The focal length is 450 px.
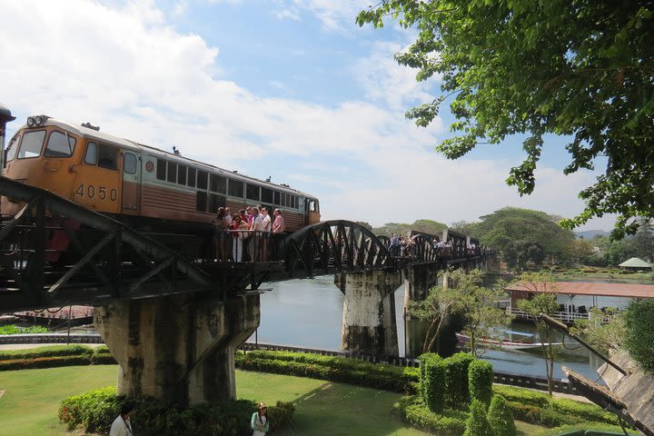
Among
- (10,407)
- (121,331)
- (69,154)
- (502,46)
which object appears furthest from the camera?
(10,407)

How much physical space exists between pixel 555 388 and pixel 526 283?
13418 mm

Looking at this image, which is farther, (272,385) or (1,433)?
(272,385)

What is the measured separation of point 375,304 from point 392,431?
1644cm

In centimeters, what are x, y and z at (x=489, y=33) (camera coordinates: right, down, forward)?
(286, -326, 802)

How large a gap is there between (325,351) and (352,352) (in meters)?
1.58

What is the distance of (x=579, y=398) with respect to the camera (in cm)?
2022

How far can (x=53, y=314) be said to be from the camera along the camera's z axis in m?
40.4

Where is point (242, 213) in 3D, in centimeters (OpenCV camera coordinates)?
(-318, -19, 1702)

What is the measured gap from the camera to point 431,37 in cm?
1078

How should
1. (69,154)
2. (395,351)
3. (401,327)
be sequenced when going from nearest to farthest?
1. (69,154)
2. (395,351)
3. (401,327)

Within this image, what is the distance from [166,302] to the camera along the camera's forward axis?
14.6 m

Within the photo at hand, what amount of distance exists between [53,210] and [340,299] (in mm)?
62389

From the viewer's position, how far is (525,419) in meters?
17.4

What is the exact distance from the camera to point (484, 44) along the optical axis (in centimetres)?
830

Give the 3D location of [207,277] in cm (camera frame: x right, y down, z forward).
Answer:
(-364, 181, 1385)

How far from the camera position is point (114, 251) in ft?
32.3

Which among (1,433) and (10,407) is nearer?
(1,433)

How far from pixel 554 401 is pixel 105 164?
18.2 metres

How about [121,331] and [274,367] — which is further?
[274,367]

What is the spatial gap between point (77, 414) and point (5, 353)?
46.0 feet

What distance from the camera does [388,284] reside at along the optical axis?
3225cm

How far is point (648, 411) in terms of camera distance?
231 inches
